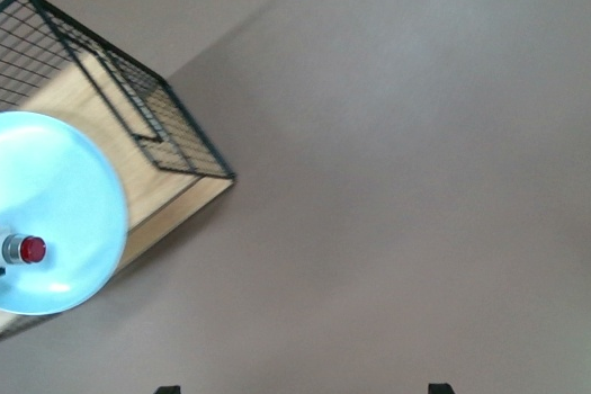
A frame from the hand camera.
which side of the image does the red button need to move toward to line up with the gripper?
Right.
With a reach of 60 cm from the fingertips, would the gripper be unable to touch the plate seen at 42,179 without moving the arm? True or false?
False.
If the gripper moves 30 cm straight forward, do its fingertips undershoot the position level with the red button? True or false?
False.
